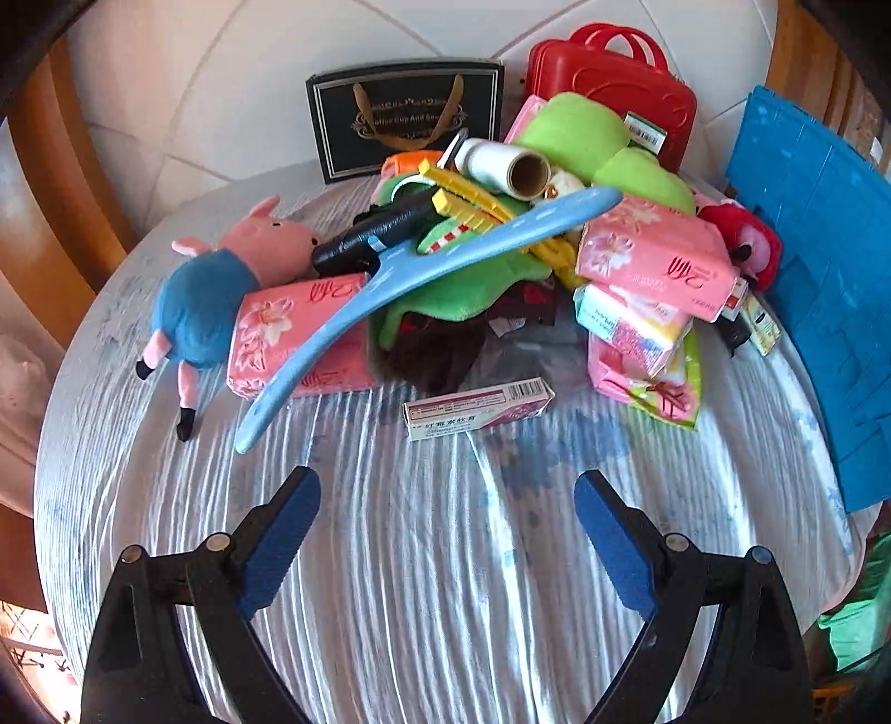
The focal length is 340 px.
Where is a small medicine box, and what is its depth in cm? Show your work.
Location: (478, 409)
Edges: (406, 423), (554, 394)
Span in pixels = sqrt((554 - 406)**2 + (423 - 394)**2) = 151 px
Actual span ~ 10.3 cm
Distance from the camera = focal length * actual span / span in pixels = 340 * 10.3 / 151 = 23.2 cm
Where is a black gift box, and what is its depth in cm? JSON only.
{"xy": [406, 116], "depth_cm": 37.5}
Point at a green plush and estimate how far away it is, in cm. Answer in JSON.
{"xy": [602, 145], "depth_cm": 23.2}
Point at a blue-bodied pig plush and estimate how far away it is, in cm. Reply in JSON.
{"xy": [211, 290], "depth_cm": 22.3}
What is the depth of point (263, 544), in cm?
7.3
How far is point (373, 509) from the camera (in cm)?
21.3
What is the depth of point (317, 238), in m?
0.294
